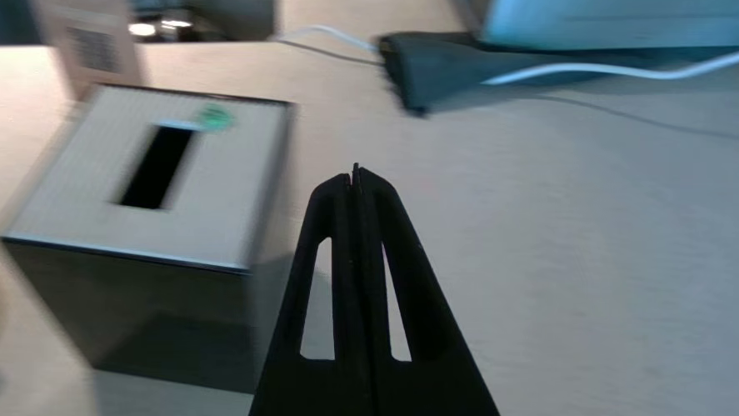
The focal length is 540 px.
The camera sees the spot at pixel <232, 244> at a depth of 26.0cm.
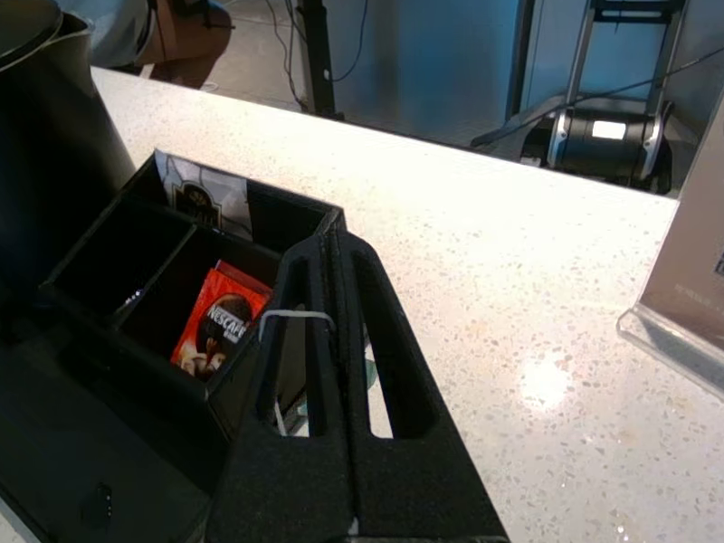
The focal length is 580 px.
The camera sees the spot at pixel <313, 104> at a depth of 157.0cm.
